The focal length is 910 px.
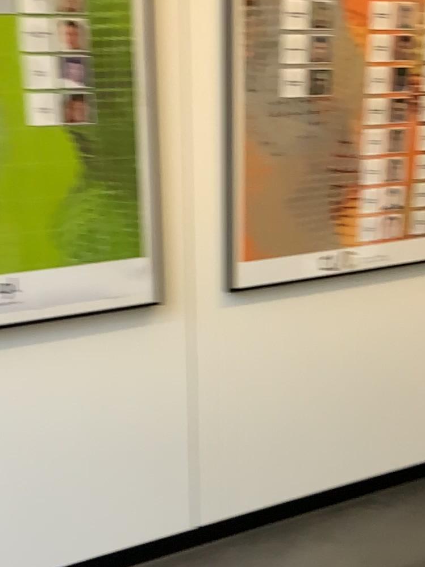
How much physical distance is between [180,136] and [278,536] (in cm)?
133

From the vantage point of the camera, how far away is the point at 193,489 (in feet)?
9.19

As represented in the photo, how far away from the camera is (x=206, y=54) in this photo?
2.50 meters

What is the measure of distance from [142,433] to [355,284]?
839 mm

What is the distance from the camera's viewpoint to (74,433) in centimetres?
256

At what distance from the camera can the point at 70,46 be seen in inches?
89.8

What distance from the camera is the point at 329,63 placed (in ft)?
8.73

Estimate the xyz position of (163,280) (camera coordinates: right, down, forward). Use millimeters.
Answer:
(-138, -7, 2586)

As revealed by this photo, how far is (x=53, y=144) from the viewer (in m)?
2.32

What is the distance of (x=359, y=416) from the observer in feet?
10.0

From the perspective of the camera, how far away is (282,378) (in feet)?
9.41

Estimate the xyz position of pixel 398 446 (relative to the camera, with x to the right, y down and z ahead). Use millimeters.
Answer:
(660, 579, 3177)

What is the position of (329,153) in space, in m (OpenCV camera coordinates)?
(0.35, -0.38, 2.73)

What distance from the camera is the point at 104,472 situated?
263cm
